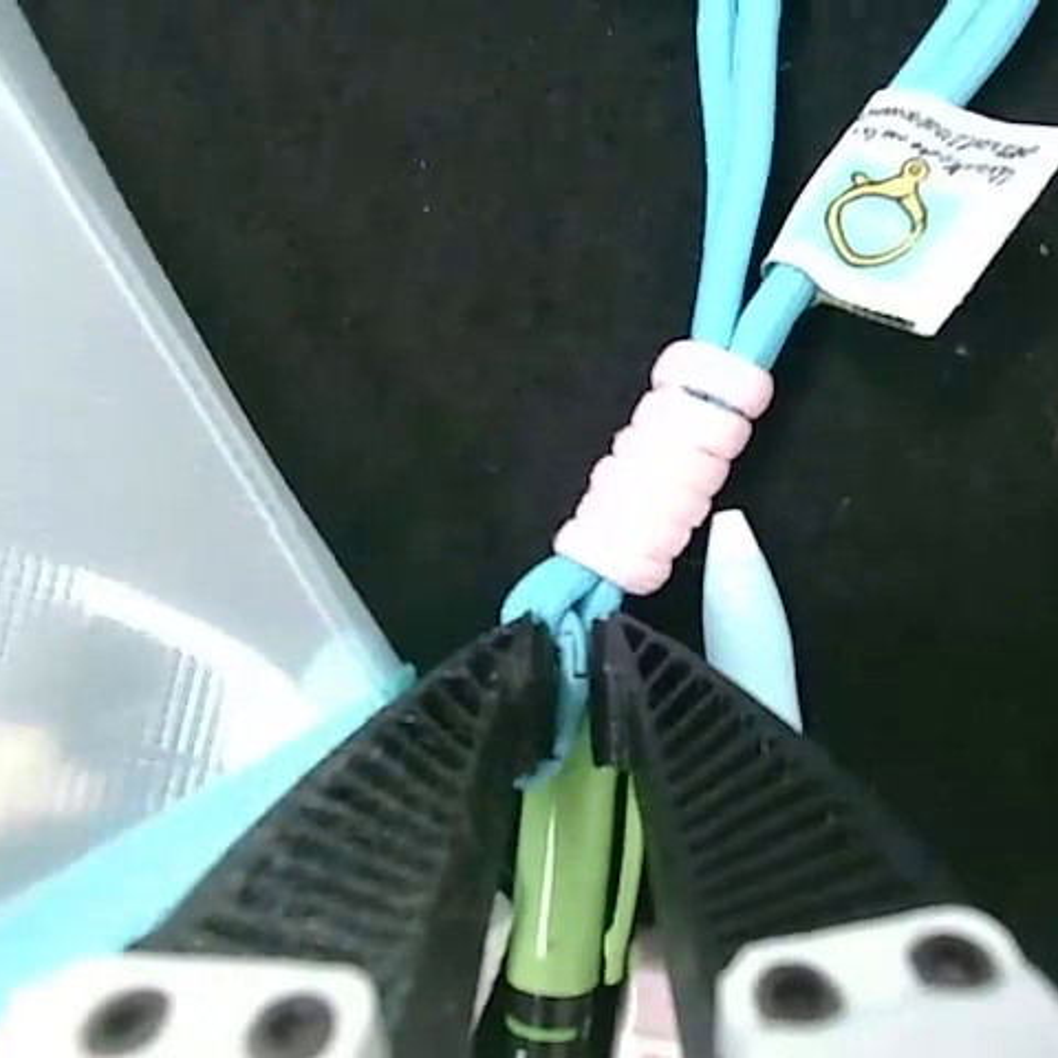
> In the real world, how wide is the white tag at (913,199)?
26mm
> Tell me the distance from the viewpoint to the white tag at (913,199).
136mm
